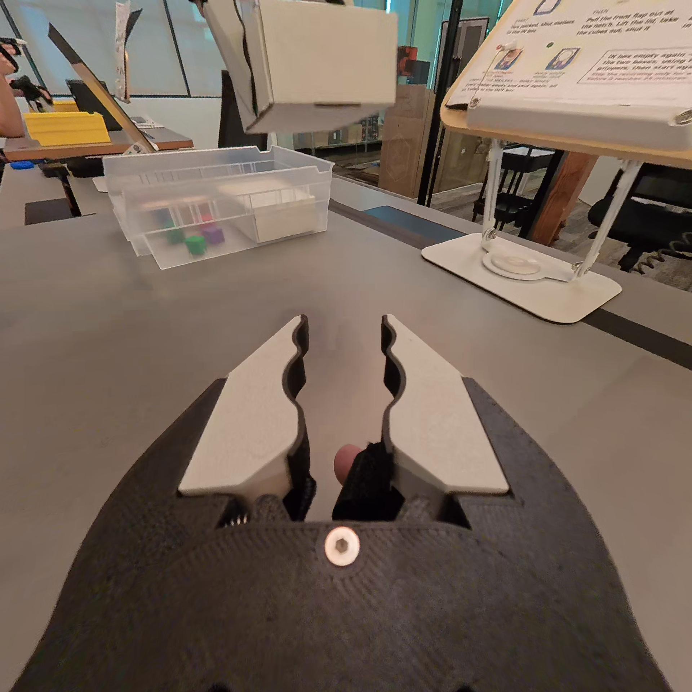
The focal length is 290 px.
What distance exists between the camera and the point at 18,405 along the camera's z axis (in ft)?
0.733

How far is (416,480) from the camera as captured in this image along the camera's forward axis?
2.69 inches

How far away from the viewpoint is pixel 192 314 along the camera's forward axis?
1.040 feet

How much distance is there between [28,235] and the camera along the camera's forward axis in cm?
46.3

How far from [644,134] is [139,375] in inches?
18.25

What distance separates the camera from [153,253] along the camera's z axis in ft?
1.217

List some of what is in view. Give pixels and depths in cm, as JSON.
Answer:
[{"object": "grey table", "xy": [112, 337], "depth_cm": 28.6}]

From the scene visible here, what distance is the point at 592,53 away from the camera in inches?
11.21

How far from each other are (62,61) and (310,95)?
5255mm

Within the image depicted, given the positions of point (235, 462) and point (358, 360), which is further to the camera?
point (358, 360)

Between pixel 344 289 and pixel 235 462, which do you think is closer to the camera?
pixel 235 462

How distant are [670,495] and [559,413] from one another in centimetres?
7.2

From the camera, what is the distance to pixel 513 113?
301mm

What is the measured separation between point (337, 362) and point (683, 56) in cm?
38.4

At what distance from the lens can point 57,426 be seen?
0.690ft

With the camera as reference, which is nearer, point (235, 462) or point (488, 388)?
point (235, 462)

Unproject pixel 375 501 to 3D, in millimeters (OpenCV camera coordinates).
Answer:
(17, 90, 167)

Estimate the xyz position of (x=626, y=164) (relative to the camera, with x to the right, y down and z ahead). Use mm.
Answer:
(255, -165, 264)
